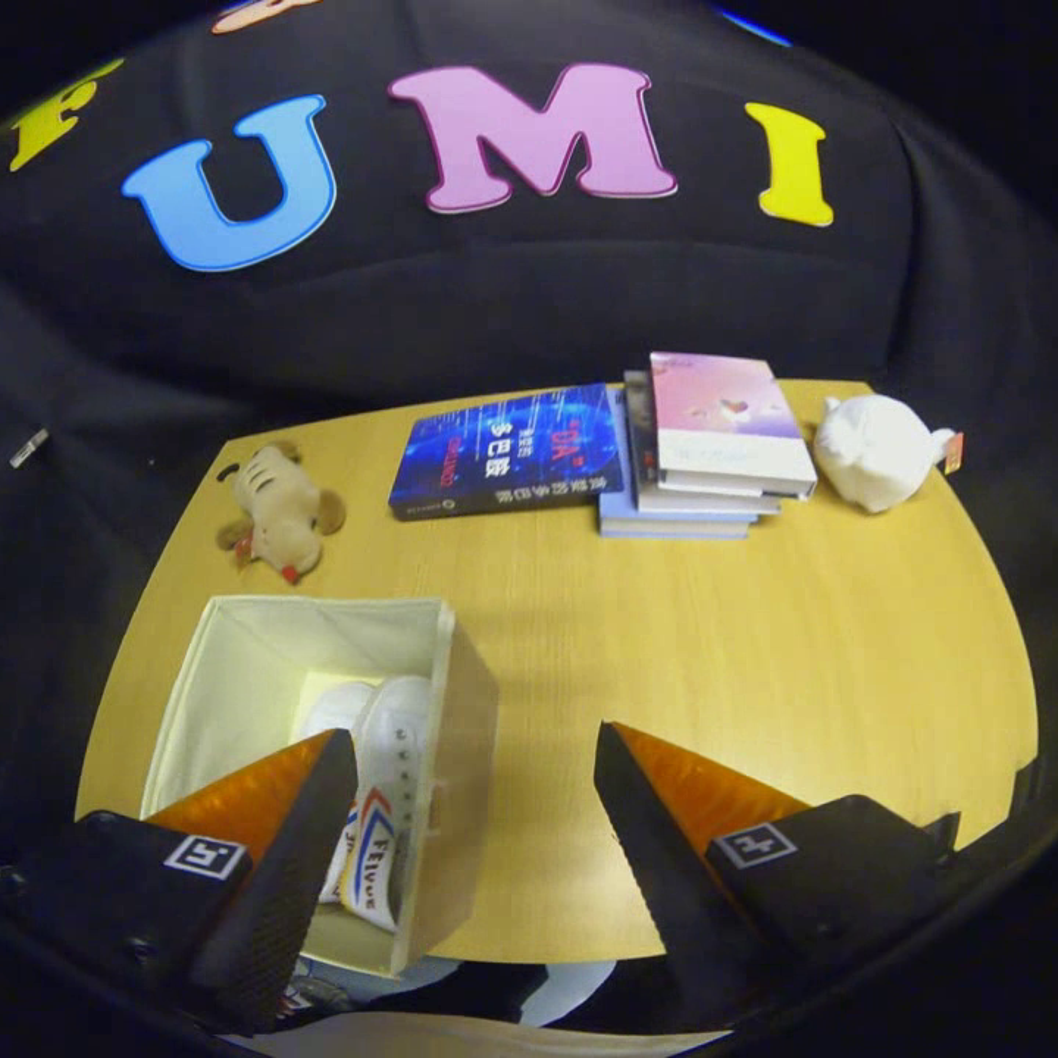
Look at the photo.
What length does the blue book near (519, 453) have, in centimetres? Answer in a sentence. Based on the photo, the length of the blue book near (519, 453) is estimated at 26.5 centimetres.
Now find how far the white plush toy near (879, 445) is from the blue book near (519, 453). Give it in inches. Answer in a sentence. The distance from the blue book near (519, 453) to the white plush toy near (879, 445) is 16.6 inches.
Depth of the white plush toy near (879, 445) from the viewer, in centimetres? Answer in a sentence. The estimated depth of the white plush toy near (879, 445) from the camera is 38.0 centimetres.
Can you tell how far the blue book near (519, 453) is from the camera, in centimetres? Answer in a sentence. The range from the camera to the blue book near (519, 453) is 53.2 centimetres.
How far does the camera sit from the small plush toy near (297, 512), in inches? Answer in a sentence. The estimated depth of the small plush toy near (297, 512) from the camera is 22.2 inches.
